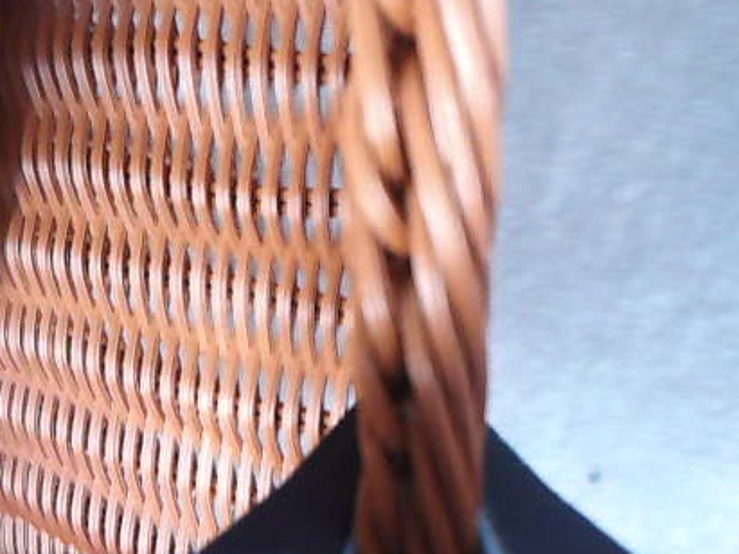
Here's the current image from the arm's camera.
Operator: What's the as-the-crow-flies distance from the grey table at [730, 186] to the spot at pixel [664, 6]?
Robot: Around 2.7 in.
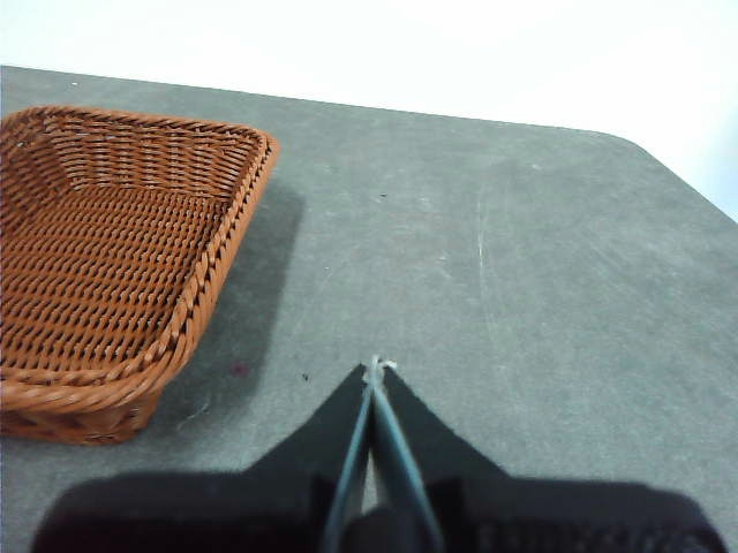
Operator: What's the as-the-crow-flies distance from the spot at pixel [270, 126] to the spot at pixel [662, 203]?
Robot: Around 17.3 in.
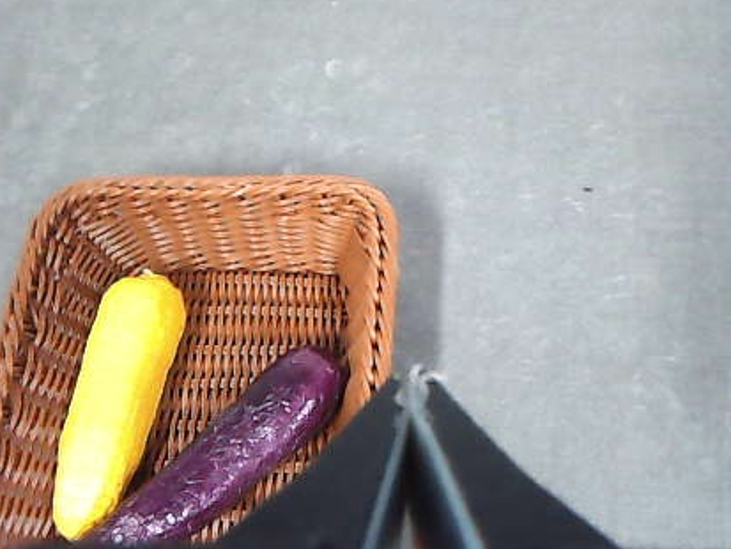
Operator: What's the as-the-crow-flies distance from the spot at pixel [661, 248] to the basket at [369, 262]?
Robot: Around 7.0 in.
